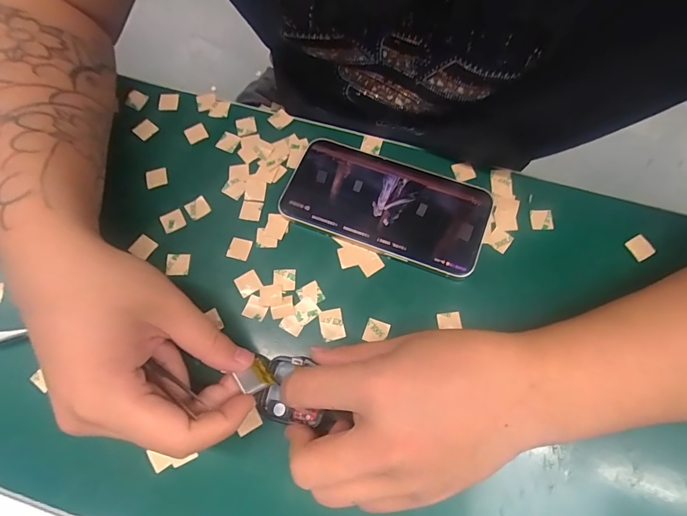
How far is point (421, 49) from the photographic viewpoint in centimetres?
25.6

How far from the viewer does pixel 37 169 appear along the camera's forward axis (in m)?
0.225

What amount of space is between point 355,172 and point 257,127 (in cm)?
9.3

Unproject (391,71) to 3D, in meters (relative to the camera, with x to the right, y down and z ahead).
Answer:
(0.036, -0.137, 0.286)

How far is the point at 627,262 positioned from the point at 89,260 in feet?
1.093

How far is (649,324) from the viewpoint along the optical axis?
192mm

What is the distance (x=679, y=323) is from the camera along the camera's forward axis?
188 millimetres

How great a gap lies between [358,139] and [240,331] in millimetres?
170

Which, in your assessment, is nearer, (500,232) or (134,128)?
(500,232)

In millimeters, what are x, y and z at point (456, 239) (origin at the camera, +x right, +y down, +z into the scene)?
(79, -13, 265)

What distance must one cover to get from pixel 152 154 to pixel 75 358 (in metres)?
0.189

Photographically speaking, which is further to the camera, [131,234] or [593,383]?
[131,234]

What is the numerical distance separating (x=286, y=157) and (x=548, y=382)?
23.5 centimetres

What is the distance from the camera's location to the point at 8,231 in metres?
0.209

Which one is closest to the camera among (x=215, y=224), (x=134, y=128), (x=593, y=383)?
(x=593, y=383)

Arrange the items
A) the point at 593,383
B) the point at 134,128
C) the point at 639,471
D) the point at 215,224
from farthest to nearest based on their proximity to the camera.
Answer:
1. the point at 134,128
2. the point at 215,224
3. the point at 639,471
4. the point at 593,383

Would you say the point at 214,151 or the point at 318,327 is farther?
the point at 214,151

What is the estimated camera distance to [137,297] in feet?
0.683

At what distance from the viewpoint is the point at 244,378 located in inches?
9.29

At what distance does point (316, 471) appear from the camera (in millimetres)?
177

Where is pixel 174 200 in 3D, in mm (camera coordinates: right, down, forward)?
(-126, -43, 303)

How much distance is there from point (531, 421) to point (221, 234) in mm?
230

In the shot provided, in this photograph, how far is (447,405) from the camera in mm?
173
